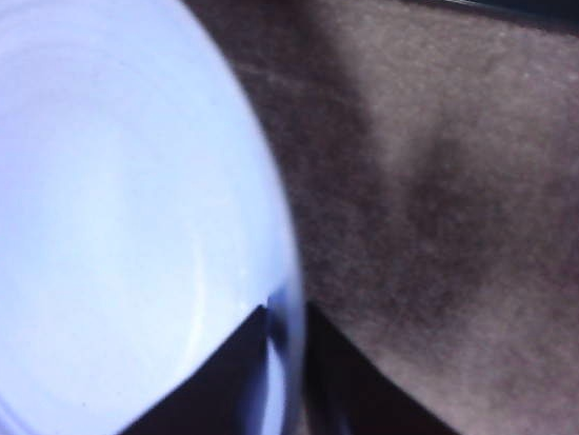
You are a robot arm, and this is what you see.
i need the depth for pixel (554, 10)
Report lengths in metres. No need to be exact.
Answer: 0.09
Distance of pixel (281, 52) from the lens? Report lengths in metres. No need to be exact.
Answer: 0.12
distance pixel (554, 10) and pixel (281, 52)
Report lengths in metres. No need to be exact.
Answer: 0.06
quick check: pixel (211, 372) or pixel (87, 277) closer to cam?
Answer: pixel (211, 372)
